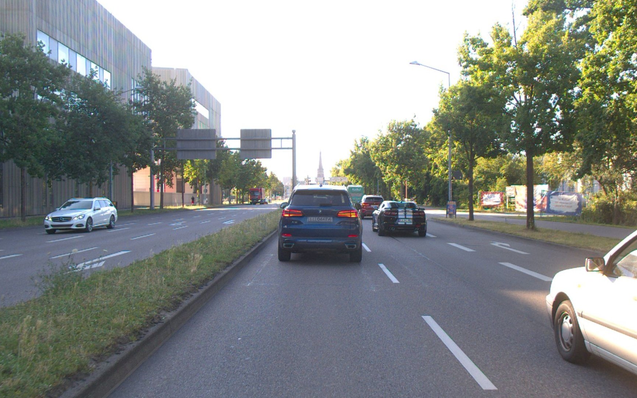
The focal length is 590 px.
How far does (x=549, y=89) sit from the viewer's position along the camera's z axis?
73.7 feet

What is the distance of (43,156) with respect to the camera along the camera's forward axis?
36.2 metres

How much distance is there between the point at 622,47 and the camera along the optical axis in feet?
45.9

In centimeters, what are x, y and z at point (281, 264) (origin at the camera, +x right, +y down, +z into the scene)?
(-84, 141, 1331)

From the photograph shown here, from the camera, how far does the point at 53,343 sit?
5.08 meters

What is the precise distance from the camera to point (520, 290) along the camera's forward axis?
9879 mm

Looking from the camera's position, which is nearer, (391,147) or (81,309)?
(81,309)

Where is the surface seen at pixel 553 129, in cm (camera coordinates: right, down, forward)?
(930, -261, 2310)

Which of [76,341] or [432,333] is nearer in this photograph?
[76,341]

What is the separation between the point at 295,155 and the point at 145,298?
5478cm

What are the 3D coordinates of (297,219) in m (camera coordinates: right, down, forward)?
(-0.45, 0.41, 12.73)

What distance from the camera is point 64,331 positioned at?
215 inches

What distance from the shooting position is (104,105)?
42814mm

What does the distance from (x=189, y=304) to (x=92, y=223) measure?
21523 mm

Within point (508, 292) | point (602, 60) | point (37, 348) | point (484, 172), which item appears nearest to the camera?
point (37, 348)

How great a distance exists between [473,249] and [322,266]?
6204mm

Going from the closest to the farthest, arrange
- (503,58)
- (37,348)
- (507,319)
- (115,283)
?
(37,348), (507,319), (115,283), (503,58)

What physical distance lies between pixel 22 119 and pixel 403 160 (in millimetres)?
38270

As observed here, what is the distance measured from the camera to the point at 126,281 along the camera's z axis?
8.53 meters

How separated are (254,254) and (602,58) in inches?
383

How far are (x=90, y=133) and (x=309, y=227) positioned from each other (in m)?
34.5

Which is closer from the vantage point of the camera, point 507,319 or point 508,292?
point 507,319

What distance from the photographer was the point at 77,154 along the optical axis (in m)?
42.6
